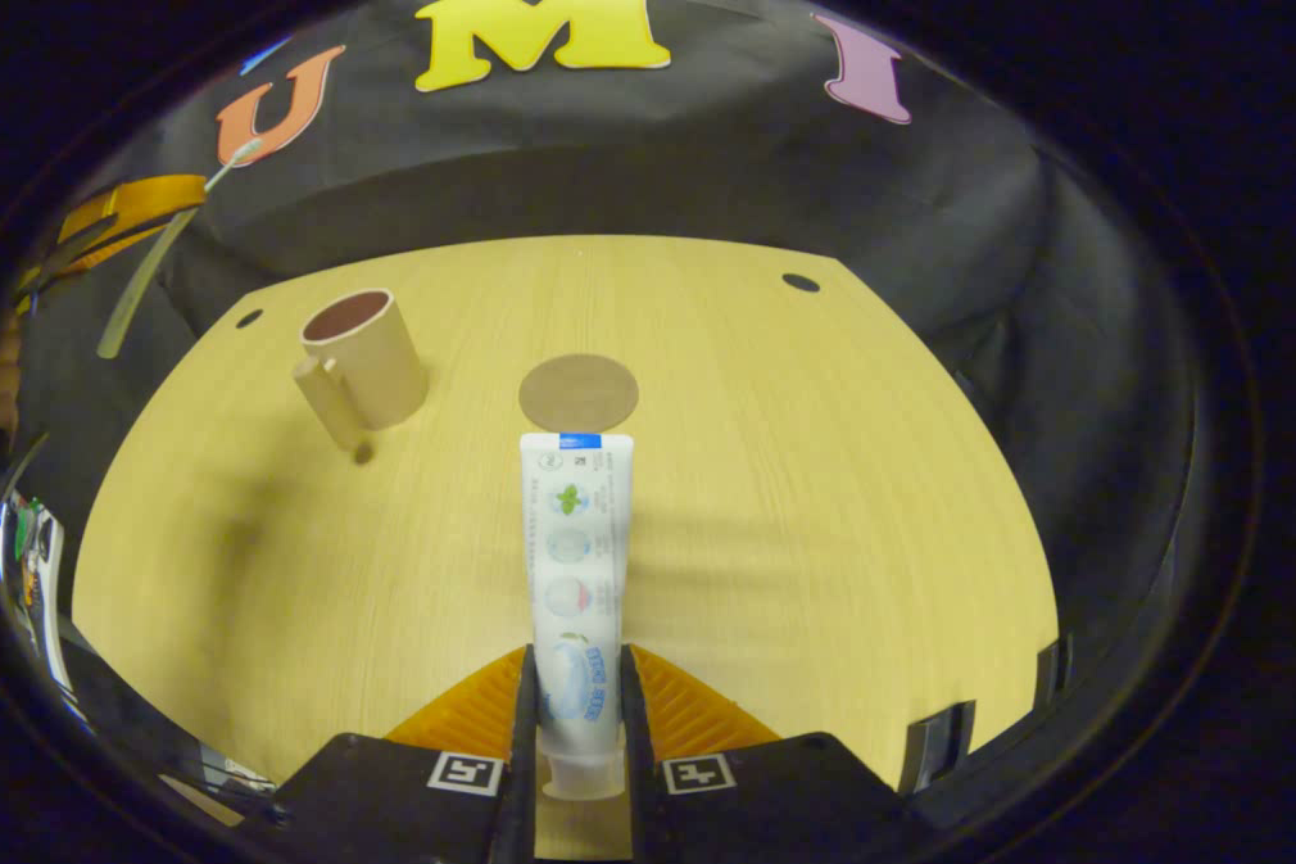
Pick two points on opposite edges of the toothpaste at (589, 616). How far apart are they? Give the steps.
True size ≈ 2.7 cm
Edges: (531, 616), (621, 616)
Apparent size = 621 - 531 = 90 px
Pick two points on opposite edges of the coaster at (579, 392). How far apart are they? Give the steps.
True size ≈ 9.5 cm
Edges: (519, 392), (639, 392)
Apparent size = 639 - 519 = 120 px
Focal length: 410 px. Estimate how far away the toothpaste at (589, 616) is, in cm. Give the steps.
Depth = focal length · true size / apparent size = 410 · 2.7 / 90 = 12.3 cm
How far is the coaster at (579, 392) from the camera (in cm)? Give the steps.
Depth = focal length · true size / apparent size = 410 · 9.5 / 120 = 32.5 cm
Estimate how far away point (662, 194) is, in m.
0.46
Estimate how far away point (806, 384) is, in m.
0.32
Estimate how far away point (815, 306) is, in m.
0.41
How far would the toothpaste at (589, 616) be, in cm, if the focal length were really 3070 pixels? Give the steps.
Depth = focal length · true size / apparent size = 3070 · 2.7 / 90 = 92.1 cm
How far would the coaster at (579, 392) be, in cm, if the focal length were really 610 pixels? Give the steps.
Depth = focal length · true size / apparent size = 610 · 9.5 / 120 = 48.3 cm
